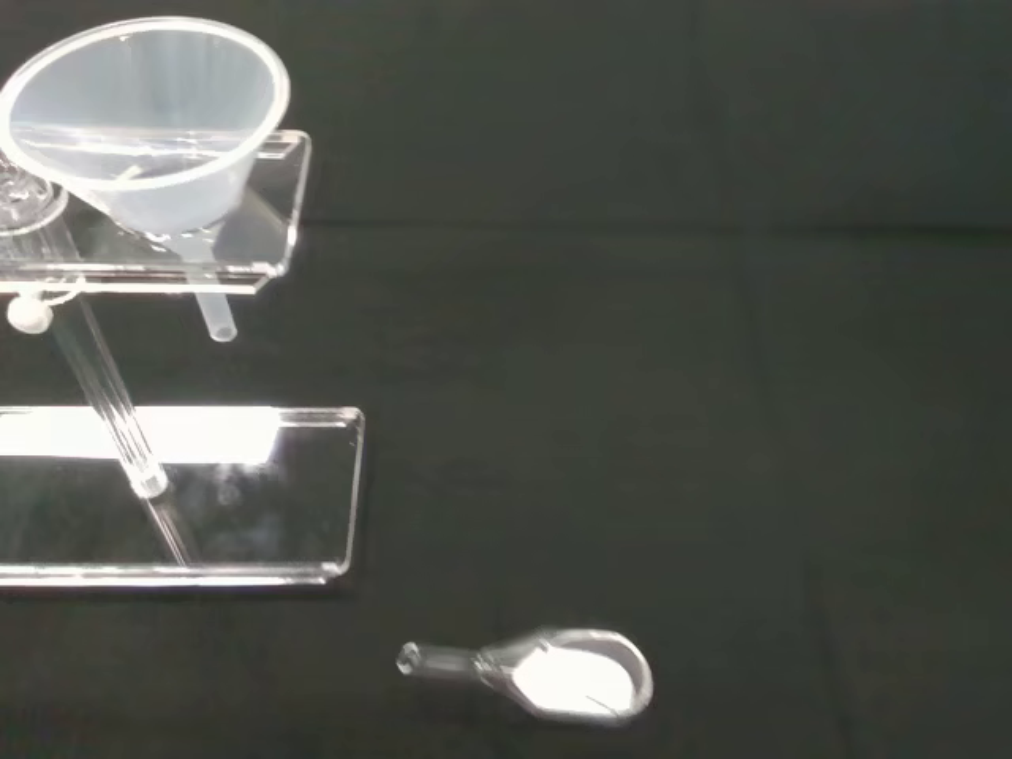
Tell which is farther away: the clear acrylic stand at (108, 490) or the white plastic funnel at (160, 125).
clear acrylic stand

